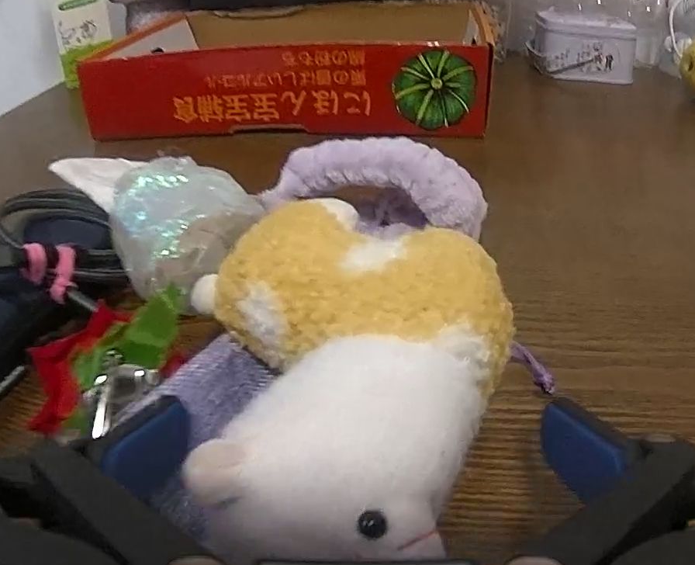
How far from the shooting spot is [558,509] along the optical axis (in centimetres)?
15.7

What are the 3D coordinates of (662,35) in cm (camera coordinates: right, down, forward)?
(37.9, -29.8, 57.6)

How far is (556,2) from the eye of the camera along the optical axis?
22.70 inches

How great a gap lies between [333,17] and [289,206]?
44.6 centimetres

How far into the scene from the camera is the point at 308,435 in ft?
0.423

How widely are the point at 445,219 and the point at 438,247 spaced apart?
0.071m

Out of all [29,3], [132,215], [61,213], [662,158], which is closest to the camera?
[132,215]

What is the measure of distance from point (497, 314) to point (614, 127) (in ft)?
1.126

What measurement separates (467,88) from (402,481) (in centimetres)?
31.8

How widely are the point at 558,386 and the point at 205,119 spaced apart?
1.091ft

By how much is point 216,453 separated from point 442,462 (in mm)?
53

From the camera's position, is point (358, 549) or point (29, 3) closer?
point (358, 549)

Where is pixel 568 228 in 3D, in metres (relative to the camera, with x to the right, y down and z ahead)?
(0.118, -0.029, 0.293)

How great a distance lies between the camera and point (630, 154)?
0.376 m

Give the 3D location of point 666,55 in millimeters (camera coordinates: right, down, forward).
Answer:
(388, -276, 587)

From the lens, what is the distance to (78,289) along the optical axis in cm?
23.0

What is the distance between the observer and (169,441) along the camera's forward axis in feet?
0.417

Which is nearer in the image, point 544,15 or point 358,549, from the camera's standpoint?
point 358,549

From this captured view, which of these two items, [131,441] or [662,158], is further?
[662,158]

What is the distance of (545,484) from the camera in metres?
0.165

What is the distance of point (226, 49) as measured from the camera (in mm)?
385

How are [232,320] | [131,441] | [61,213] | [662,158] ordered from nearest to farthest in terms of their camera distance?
[131,441] → [232,320] → [61,213] → [662,158]

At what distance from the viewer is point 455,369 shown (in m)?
0.145
